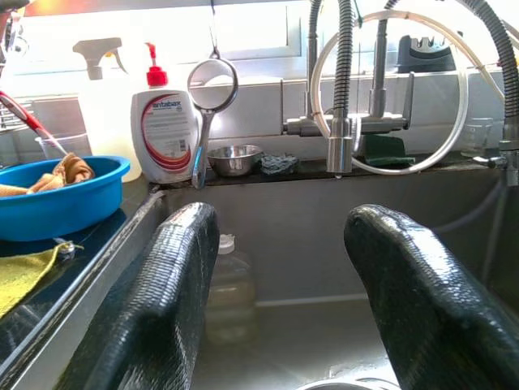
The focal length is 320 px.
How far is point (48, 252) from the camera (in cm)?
28.6
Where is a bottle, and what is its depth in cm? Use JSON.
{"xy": [165, 125], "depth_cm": 44.7}
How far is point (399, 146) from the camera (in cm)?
51.6
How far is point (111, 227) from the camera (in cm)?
34.1
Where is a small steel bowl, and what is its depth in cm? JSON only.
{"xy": [231, 162], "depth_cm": 46.7}
